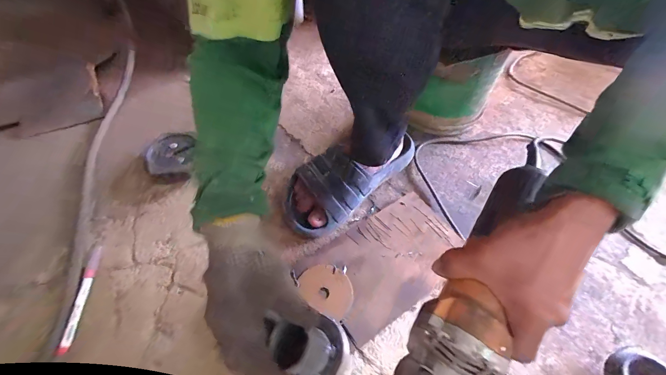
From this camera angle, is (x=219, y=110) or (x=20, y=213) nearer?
(x=219, y=110)

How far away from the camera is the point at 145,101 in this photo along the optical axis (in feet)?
2.056

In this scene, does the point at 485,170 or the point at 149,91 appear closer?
the point at 485,170

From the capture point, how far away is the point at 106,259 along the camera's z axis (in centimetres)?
41.7

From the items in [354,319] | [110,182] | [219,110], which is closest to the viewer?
[219,110]

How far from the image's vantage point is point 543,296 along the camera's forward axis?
22.3 centimetres

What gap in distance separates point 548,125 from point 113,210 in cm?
86.2

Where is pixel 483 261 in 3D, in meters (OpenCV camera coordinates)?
(0.123, 0.061, 0.243)

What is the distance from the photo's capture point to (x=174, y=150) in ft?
1.688

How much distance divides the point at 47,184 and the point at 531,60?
1202 mm

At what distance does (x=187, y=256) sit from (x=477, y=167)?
1.721 ft

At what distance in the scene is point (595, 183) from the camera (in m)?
0.227

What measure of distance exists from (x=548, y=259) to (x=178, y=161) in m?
0.519

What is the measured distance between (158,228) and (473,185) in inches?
21.17

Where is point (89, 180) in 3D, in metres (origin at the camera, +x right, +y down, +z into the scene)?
(-0.407, -0.011, 0.488)

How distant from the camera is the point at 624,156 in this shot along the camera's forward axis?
0.718 ft

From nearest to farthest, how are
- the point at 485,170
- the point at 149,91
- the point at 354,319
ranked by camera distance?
the point at 354,319, the point at 485,170, the point at 149,91

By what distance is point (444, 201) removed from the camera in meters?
0.518

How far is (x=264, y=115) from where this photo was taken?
1.069ft

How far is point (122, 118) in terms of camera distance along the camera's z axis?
0.578 metres

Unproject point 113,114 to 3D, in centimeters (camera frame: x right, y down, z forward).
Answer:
(-42.3, -14.1, 56.4)

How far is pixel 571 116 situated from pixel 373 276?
61.6cm

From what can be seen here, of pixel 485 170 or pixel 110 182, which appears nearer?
pixel 110 182
